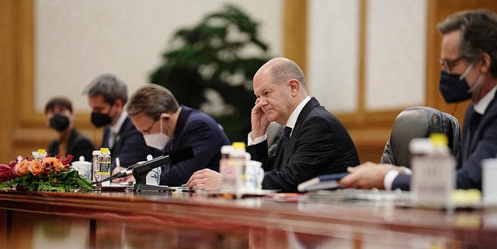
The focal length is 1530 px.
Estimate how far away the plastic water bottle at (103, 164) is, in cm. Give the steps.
Edge pixels: (103, 147), (103, 185)
Physical size ≈ 21.8 cm
Size in pixels = 185 - 147 = 38 px
Distance from the camera = focal length × physical size / size in pixels = 1530 × 21.8 / 38 = 877.7 cm
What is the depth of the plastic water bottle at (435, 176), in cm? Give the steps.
Edge pixels: (432, 133), (434, 207)
Physical size ≈ 20.3 cm
Size in pixels = √((434 - 432)² + (207 - 133)²) = 74 px
Distance from the camera = focal length × physical size / size in pixels = 1530 × 20.3 / 74 = 419.7 cm
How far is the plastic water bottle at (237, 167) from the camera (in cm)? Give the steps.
Edge pixels: (238, 142), (238, 193)
Physical size ≈ 19.1 cm
Size in pixels = 193 - 142 = 51 px
Distance from the camera = focal length × physical size / size in pixels = 1530 × 19.1 / 51 = 573.0 cm
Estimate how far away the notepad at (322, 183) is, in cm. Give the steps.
Edge pixels: (297, 189), (348, 173)
Physical size ≈ 18.2 cm
Size in pixels = √((348 - 297)² + (189 - 173)²) = 53 px
Distance from the camera = focal length × physical size / size in pixels = 1530 × 18.2 / 53 = 525.4 cm
